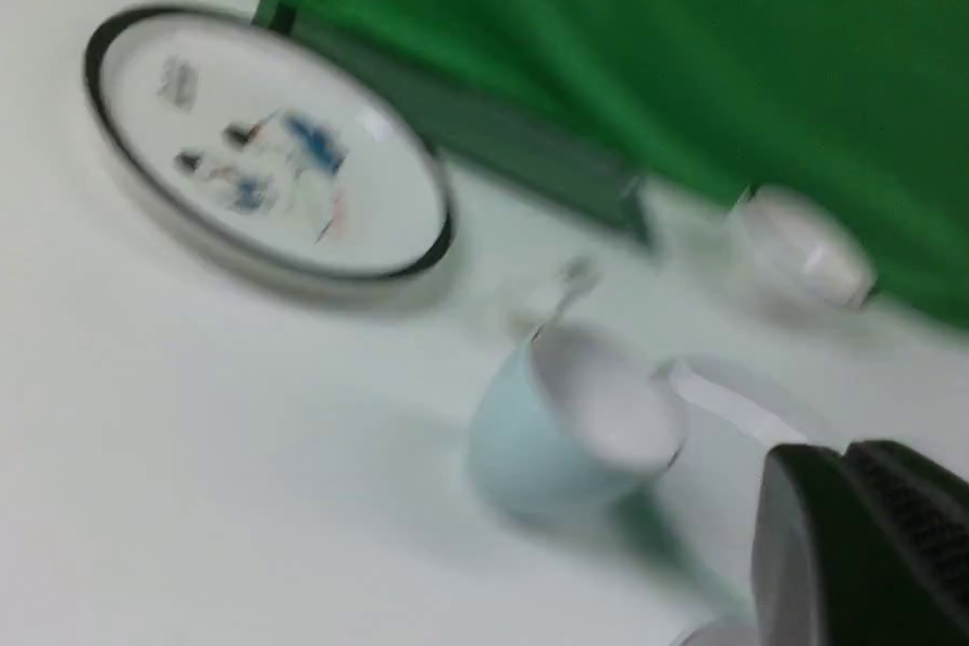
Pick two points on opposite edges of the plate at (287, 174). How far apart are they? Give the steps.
Actual size: about 18.2 cm
Opposite edges: (86, 48), (439, 260)
Size in the image = sqrt((439 - 86)^2 + (260 - 48)^2) = 412 px
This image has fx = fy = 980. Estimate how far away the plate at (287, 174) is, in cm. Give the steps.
Distance = focal length * actual size / size in the image = 980 * 18.2 / 412 = 43.3 cm
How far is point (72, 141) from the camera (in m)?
0.415
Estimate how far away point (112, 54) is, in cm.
45.1
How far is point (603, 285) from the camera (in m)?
0.571
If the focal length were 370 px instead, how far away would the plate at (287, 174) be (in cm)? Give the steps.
Distance = focal length * actual size / size in the image = 370 * 18.2 / 412 = 16.3 cm
